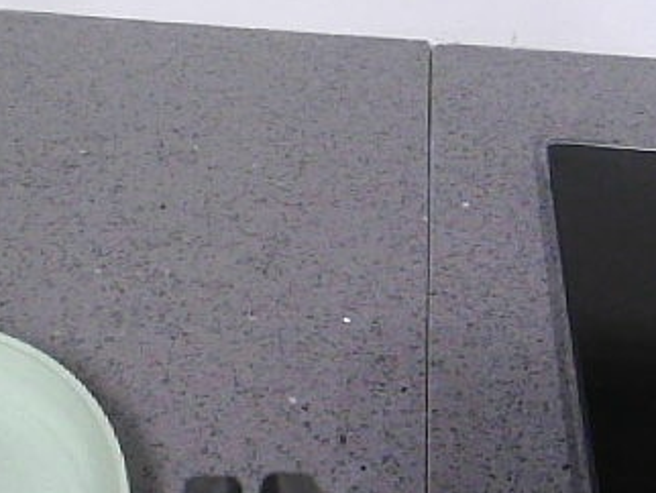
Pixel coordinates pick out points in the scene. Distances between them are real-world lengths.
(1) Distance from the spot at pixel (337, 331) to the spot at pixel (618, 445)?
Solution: Close to 12.0 cm.
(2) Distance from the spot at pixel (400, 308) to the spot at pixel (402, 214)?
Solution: Close to 6.6 cm.
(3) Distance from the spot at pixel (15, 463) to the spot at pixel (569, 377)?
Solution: Close to 22.1 cm.
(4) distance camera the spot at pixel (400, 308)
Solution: Maybe 44.4 cm.
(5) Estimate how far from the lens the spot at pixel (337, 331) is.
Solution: Close to 43.1 cm.
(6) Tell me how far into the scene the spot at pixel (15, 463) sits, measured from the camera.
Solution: 36.0 cm or so.
